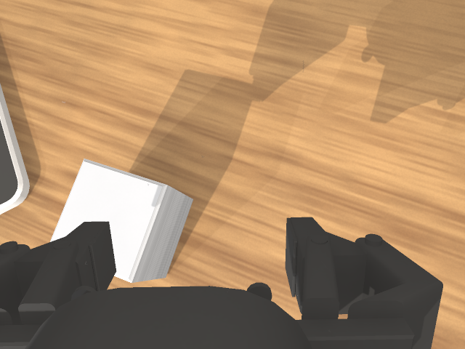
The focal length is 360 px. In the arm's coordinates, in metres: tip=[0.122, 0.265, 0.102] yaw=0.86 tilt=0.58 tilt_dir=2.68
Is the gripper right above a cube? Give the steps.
Cube: at (131, 217)
Where the gripper would land: (229, 248)
Gap right in the image: about -0.032 m
Gap up in the image: about 0.012 m
Image right, in the arm's axes = (cos(yaw), sin(yaw)) = (cos(0.86), sin(0.86)) = (0.652, 0.758)
Image up, in the arm's axes = (-sin(yaw), cos(yaw)) = (-0.758, 0.652)
Move = gap right * image right + gap up * image up = -0.032 * (0.652, 0.758) + 0.012 * (-0.758, 0.652) = (-0.030, -0.016) m
New position = tip + move = (0.122, 0.265) + (-0.030, -0.016) = (0.092, 0.249) m
Length of the move = sqrt((-0.030)^2 + (-0.016)^2) = 0.034 m
Lined up (within 0.02 m)? 0.034 >= 0.02, so no
